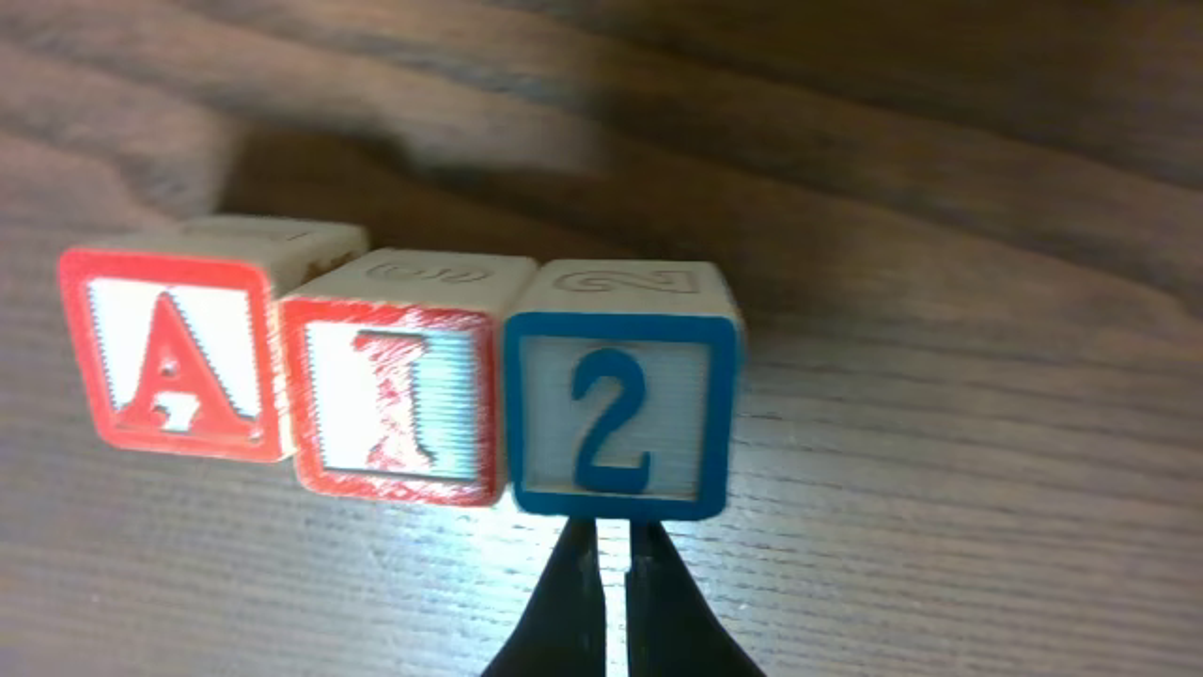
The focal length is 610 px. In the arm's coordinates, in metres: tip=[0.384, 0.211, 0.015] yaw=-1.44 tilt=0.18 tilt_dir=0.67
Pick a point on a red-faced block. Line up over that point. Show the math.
Red-faced block: pixel (390, 322)
Where the gripper would land: (607, 483)
Offset right in the picture ≈ -0.025 m
Offset up in the picture ≈ 0.040 m
Picture right, in the arm's axes = (cos(yaw), sin(yaw)) = (cos(-1.44), sin(-1.44)) = (0.130, -0.991)
Picture up, in the arm's axes = (-sin(yaw), cos(yaw)) = (0.991, 0.130)
Move = offset right * picture right + offset up * picture up = -0.025 * (0.130, -0.991) + 0.040 * (0.991, 0.130) = (0.036, 0.030) m
New position = tip + move = (0.384, 0.211) + (0.036, 0.030) = (0.420, 0.241) m
Length of the move = sqrt(0.036^2 + 0.030^2) = 0.047 m
Lined up before the move (within 0.02 m)? 0.047 >= 0.02, so no
